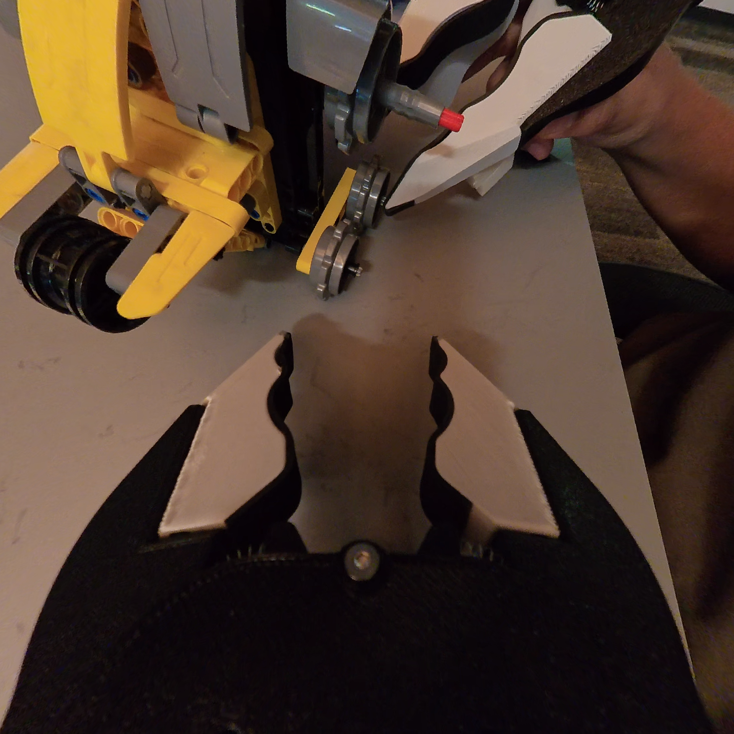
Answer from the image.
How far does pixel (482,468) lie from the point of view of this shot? Close to 7 cm.
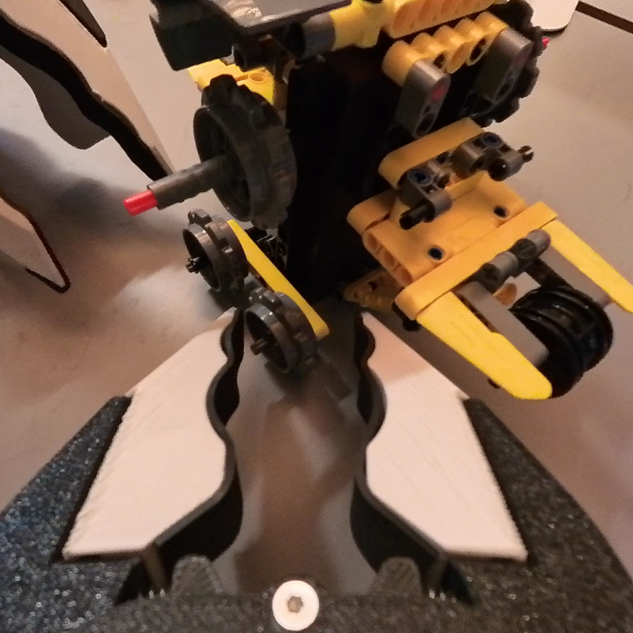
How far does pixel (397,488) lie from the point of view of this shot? Close to 7 cm.
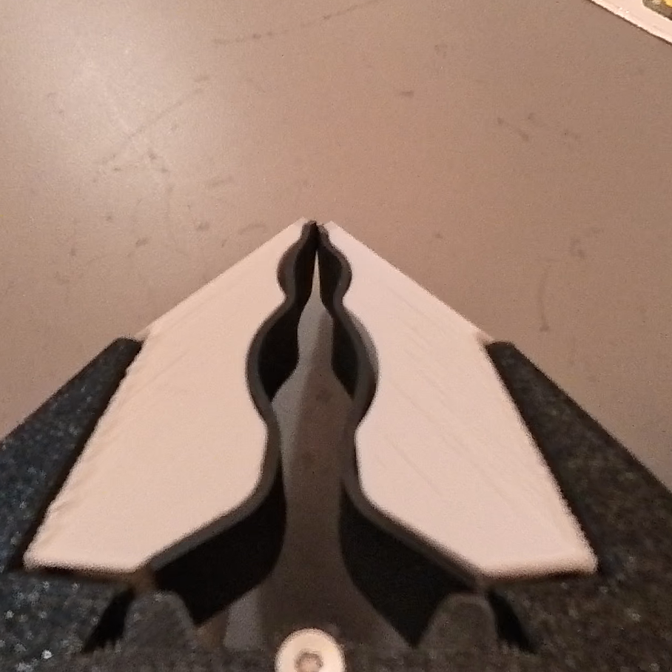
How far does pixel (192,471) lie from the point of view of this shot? Close to 8 cm.
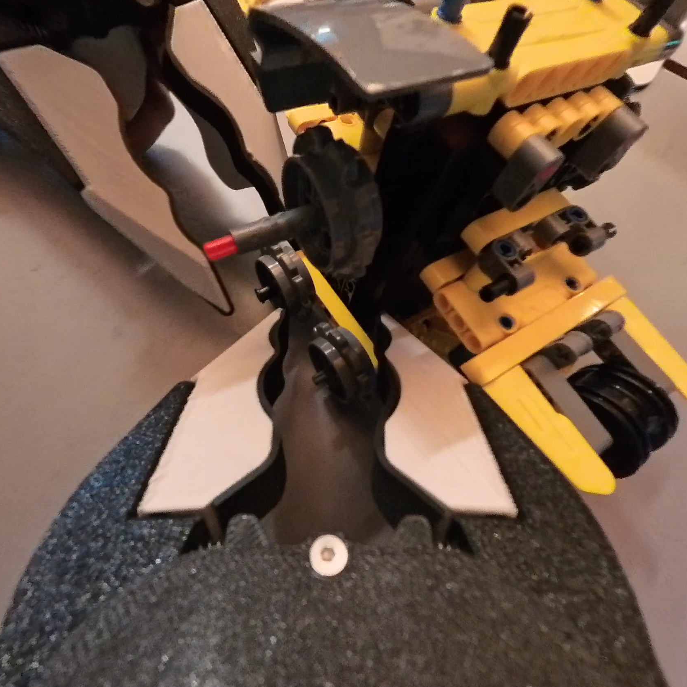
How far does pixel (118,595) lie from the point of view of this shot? Close to 5 cm.
